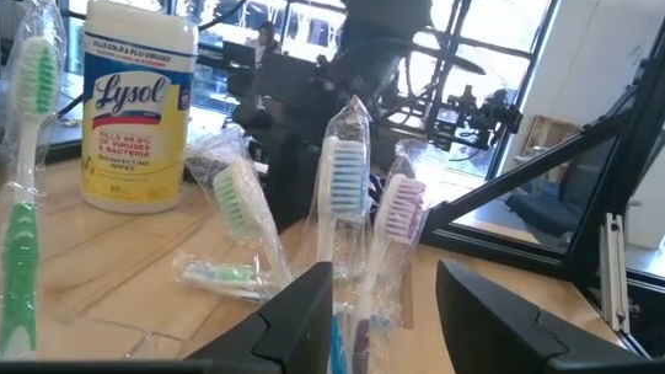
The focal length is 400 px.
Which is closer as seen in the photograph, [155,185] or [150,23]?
[150,23]

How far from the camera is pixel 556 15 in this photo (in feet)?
13.150

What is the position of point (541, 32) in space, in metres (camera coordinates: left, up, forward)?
(-2.196, 1.617, 4.098)

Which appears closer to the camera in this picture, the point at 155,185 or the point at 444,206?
the point at 155,185

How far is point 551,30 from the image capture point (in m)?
4.043

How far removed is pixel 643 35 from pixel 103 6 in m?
4.914

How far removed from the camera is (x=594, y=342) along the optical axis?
6.0 centimetres

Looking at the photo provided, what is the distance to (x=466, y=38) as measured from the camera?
4.347 metres

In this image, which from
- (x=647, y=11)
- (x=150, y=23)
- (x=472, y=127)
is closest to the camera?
(x=150, y=23)

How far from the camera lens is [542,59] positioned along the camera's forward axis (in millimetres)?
4121

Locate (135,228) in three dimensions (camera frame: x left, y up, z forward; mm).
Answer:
(205, -44, 425)

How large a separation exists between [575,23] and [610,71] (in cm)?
60.6

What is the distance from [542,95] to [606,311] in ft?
14.350

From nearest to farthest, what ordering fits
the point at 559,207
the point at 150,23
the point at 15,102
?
the point at 15,102, the point at 150,23, the point at 559,207

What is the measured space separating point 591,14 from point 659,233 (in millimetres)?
2263

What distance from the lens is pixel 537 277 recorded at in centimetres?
51.8

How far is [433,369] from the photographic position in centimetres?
30.4

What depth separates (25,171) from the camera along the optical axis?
16.1 cm

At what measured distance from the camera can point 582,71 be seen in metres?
4.031

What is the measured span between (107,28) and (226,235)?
234mm

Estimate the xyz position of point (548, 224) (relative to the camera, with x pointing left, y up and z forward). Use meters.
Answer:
(-1.185, -0.206, 2.103)

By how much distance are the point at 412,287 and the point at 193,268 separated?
0.224 m

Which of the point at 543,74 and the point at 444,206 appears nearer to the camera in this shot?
the point at 444,206
